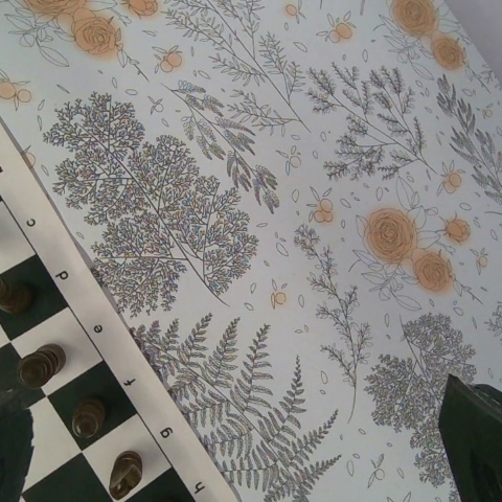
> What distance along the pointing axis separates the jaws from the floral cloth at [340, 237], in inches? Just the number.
8.4
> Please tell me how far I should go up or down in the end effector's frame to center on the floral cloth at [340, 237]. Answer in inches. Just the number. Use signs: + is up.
-2.0
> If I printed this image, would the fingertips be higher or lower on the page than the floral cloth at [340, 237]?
lower
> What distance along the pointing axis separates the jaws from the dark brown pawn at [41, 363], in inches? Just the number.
3.8
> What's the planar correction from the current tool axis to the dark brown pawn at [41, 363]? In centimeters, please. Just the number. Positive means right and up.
[-9.7, -6.6]
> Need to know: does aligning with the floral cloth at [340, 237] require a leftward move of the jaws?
no
